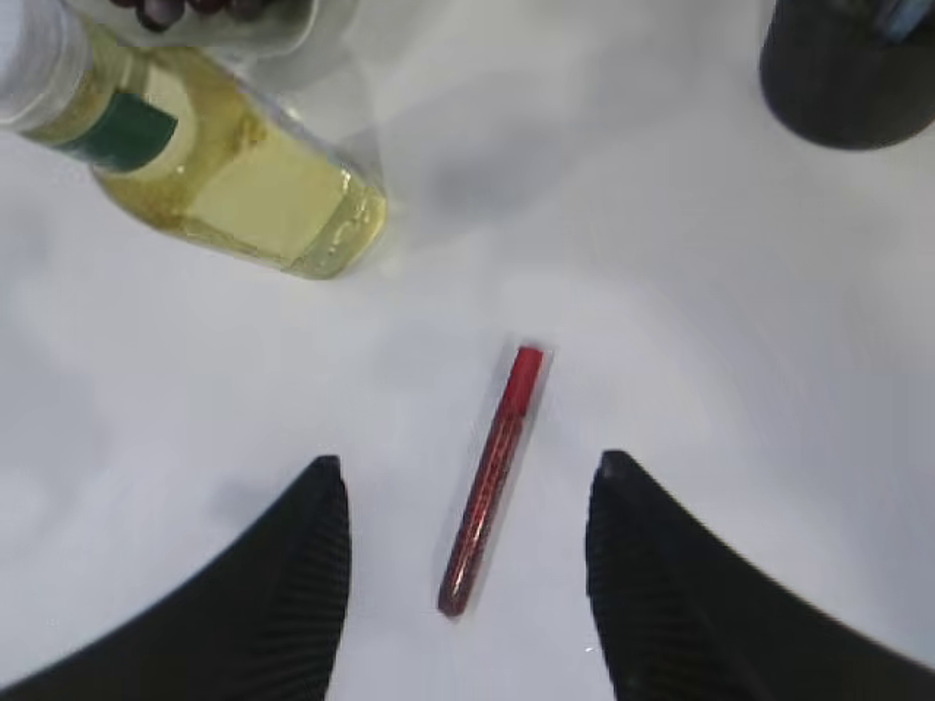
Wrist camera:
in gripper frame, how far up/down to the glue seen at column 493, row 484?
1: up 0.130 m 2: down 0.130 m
2

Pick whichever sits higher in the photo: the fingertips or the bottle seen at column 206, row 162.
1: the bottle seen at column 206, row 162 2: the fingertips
1

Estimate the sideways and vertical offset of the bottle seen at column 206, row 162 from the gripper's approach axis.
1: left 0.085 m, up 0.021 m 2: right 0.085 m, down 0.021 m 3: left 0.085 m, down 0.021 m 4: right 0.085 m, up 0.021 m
1

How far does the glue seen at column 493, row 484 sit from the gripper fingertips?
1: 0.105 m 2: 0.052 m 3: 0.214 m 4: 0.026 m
3

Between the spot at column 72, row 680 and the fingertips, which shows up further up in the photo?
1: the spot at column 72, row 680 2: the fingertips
2

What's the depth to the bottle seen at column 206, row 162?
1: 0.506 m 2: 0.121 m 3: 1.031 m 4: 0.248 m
4

